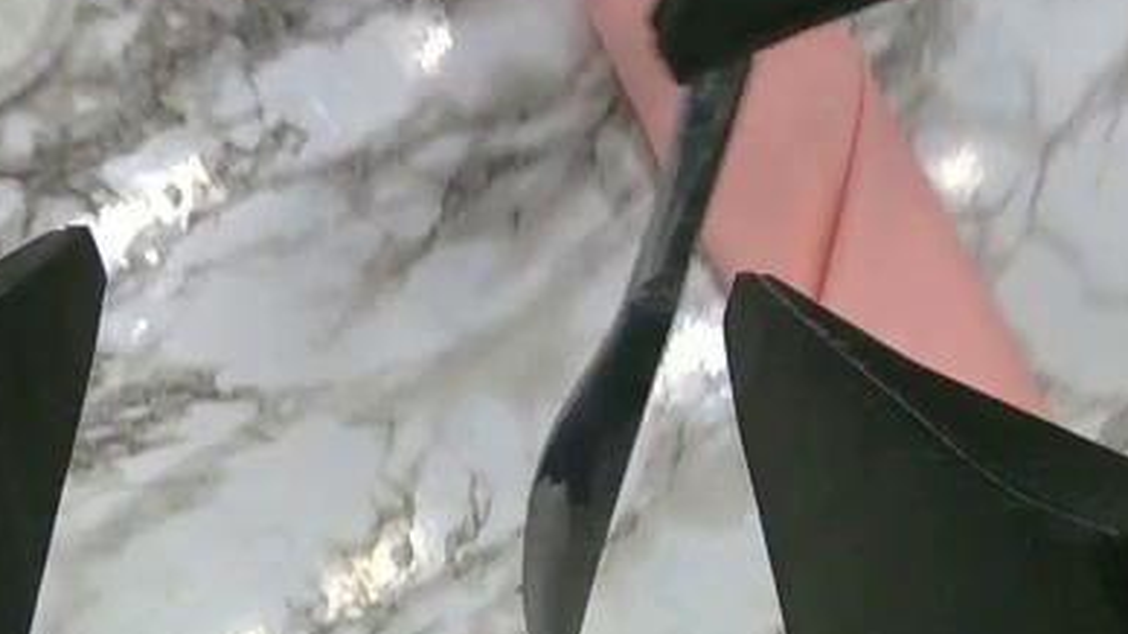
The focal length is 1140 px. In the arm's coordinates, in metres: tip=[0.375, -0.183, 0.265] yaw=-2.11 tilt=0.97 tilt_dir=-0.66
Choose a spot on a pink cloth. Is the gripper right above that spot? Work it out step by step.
Pink cloth: at (830, 207)
Going straight down, the gripper lands at: (310, 272)
Offset right in the picture ≈ 0.184 m
Offset up in the picture ≈ 0.022 m
Picture right, in the arm's axes = (cos(yaw), sin(yaw)) = (cos(-2.11), sin(-2.11)) = (-0.513, -0.858)
Picture up, in the arm's axes = (-sin(yaw), cos(yaw)) = (0.858, -0.513)
Move = offset right * picture right + offset up * picture up = 0.184 * (-0.513, -0.858) + 0.022 * (0.858, -0.513) = (-0.076, -0.169) m
Target = tip + move = (0.375, -0.183) + (-0.076, -0.169) = (0.299, -0.352) m
Distance to move = sqrt((-0.076)^2 + (-0.169)^2) = 0.185 m
Lined up (within 0.02 m)? 0.185 >= 0.02, so no
